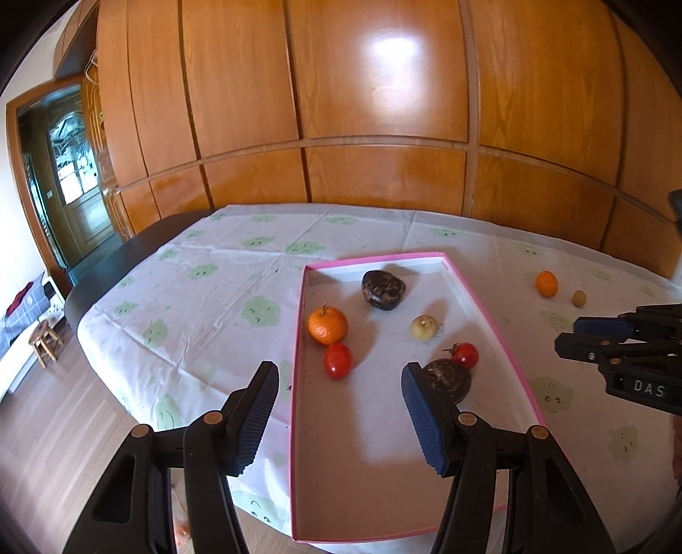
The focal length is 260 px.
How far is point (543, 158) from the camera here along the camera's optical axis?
357 mm

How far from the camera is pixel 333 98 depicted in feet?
1.48

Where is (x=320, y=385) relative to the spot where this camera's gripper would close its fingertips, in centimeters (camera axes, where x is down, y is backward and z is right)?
(4.5, -9.7, -1.6)

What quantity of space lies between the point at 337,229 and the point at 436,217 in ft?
0.69

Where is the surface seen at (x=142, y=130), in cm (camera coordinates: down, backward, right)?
(-65.2, -64.5, -76.8)

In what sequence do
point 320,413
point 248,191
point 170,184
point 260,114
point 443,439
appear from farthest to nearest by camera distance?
point 170,184 → point 248,191 → point 260,114 → point 320,413 → point 443,439

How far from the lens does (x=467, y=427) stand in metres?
0.07

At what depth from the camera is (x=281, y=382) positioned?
235 millimetres

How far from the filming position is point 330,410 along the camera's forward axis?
0.678ft

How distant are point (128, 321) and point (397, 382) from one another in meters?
0.41

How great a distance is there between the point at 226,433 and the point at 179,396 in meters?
0.21

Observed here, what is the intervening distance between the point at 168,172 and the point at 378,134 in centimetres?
77.7

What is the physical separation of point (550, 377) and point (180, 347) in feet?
1.41

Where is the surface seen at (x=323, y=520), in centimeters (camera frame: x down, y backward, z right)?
(15.6, -13.3, -1.1)

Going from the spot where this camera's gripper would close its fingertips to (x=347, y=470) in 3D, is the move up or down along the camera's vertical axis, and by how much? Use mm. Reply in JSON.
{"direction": "down", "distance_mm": 94}

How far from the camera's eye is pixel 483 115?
0.36 m

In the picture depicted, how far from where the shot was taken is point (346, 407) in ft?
0.68

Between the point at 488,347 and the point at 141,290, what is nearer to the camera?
the point at 488,347

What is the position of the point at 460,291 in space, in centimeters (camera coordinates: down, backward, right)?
(-0.7, -28.7, 14.4)

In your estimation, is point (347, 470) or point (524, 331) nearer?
point (347, 470)

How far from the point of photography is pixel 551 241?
0.41 meters

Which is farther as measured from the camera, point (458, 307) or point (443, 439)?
point (458, 307)

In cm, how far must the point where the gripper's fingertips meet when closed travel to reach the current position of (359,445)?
9.5

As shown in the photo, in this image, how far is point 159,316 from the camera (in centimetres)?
33.1

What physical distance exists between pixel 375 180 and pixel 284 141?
25.1cm

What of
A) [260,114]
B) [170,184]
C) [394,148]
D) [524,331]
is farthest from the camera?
[170,184]

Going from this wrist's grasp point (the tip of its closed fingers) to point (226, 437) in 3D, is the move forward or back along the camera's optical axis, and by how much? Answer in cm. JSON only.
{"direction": "back", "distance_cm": 6.4}
